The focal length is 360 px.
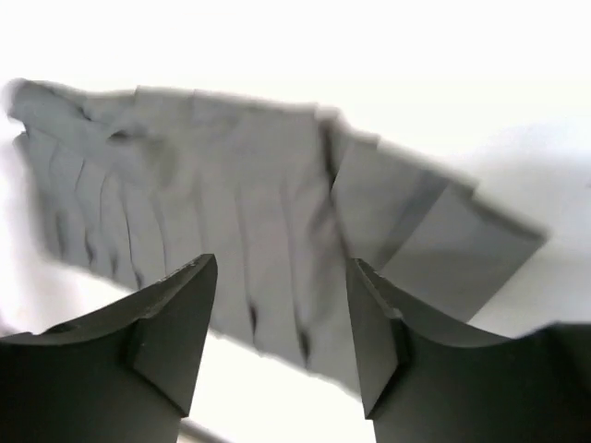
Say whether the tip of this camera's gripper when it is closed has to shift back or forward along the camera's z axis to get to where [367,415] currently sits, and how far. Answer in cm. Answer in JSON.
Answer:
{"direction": "back", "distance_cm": 4.3}

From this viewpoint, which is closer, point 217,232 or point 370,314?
point 370,314

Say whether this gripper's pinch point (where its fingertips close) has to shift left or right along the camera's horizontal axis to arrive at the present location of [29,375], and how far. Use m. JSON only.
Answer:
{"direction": "left", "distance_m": 0.031}

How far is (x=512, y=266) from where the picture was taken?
0.198 meters

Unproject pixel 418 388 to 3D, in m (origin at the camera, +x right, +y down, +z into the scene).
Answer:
(0.022, 0.029, 0.064)

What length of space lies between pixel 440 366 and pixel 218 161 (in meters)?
0.251

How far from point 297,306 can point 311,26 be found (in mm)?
196

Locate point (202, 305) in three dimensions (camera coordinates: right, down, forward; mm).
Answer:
(-33, 28, 129)

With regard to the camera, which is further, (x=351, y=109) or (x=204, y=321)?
(x=351, y=109)

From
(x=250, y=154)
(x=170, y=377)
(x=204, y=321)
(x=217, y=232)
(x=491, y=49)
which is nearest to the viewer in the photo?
(x=170, y=377)

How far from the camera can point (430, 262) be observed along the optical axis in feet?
0.724

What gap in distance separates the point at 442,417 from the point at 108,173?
0.372 m

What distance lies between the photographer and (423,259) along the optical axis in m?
0.223

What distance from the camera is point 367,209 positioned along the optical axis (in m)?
0.232

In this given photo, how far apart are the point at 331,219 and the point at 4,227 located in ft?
1.843

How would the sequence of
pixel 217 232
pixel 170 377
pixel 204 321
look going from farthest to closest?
pixel 217 232, pixel 204 321, pixel 170 377

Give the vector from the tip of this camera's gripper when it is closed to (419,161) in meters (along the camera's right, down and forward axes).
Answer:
(0.078, -0.055, 0.058)

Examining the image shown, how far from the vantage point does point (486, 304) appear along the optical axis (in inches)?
8.35

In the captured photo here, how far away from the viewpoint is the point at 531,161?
0.591 ft

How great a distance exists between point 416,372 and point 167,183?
11.36 inches

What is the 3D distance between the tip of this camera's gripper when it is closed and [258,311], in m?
0.170

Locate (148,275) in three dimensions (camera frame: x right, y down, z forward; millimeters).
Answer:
(-153, 50, 374)

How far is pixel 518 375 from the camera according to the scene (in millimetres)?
42

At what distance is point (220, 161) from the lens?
0.919 feet

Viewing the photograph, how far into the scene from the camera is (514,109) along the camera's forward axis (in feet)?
0.582

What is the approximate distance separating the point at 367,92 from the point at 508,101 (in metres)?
0.074

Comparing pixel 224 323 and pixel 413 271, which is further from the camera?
pixel 224 323
